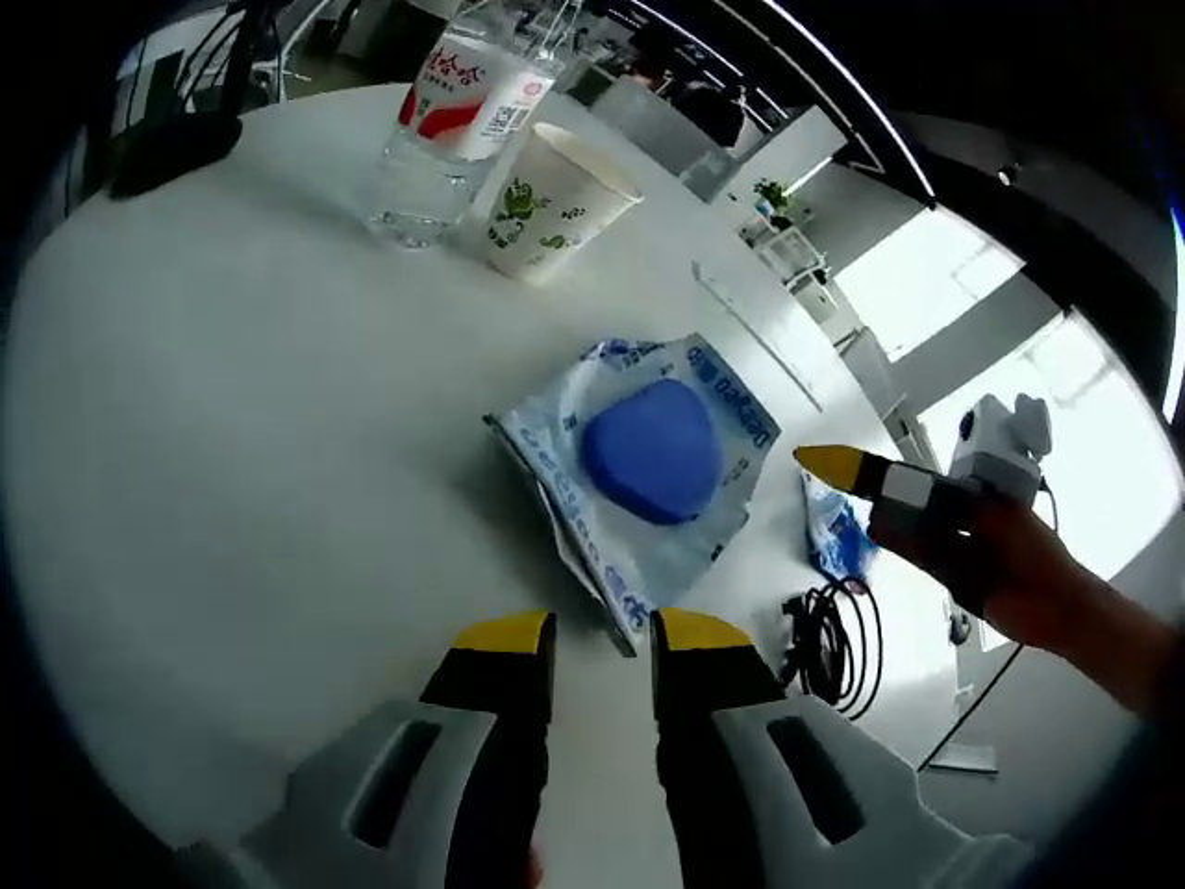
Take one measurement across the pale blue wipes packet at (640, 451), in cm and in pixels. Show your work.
True size ≈ 12.1 cm
Edges: (576, 362), (716, 556)
Apparent size = √((716 − 576)² + (556 − 362)²) = 239 px
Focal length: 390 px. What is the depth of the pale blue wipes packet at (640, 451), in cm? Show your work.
Depth = focal length × true size ÷ apparent size = 390 × 12.1 ÷ 239 = 19.7 cm
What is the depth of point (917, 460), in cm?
200.1
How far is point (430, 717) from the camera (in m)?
0.056
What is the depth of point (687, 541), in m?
0.188
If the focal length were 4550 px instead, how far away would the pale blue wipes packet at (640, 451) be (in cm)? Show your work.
Depth = focal length × true size ÷ apparent size = 4550 × 12.1 ÷ 239 = 230.4 cm
